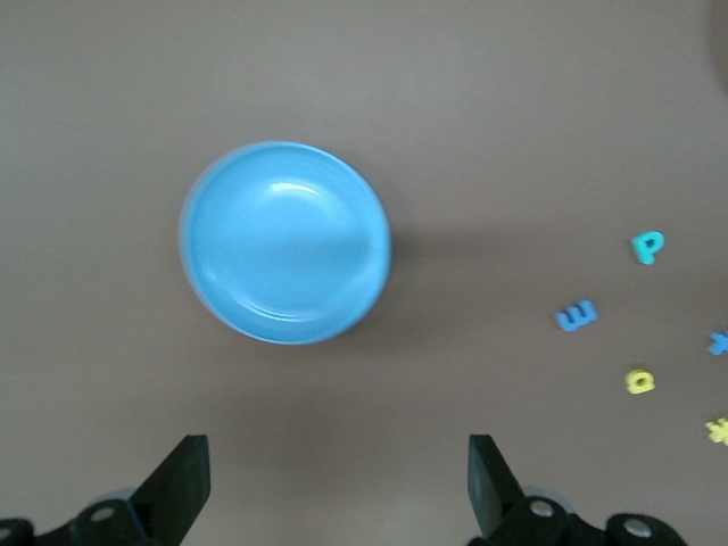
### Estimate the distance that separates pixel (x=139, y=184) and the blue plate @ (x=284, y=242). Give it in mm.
~153 millimetres.

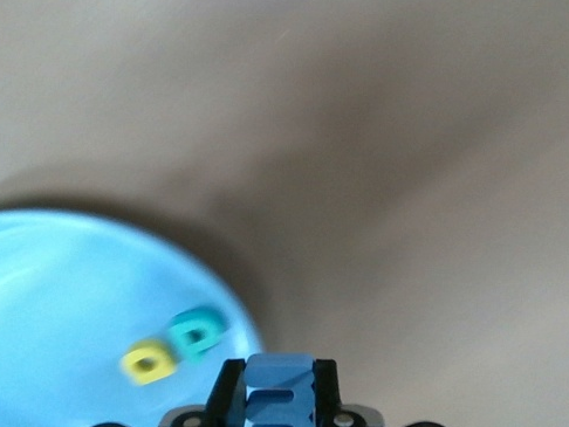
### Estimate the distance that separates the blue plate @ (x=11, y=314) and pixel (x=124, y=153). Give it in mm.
~109 millimetres.

